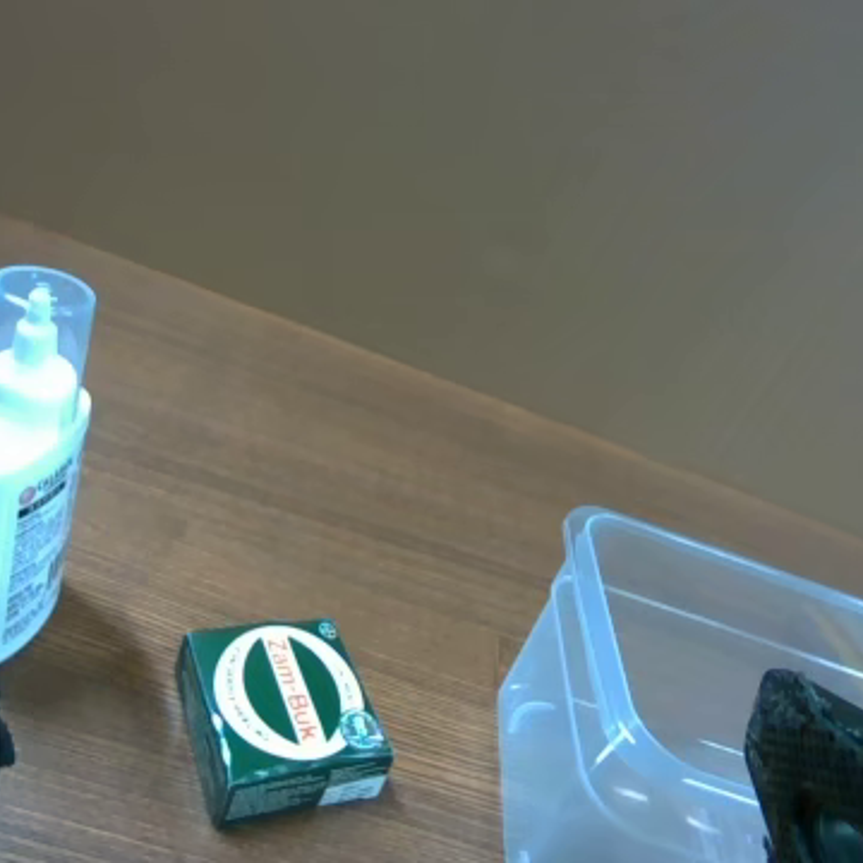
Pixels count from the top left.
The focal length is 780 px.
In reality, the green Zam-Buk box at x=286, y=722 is 0.06 m wide.
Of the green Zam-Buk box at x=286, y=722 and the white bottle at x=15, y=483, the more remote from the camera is the green Zam-Buk box.
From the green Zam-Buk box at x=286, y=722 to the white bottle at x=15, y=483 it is 0.12 m.
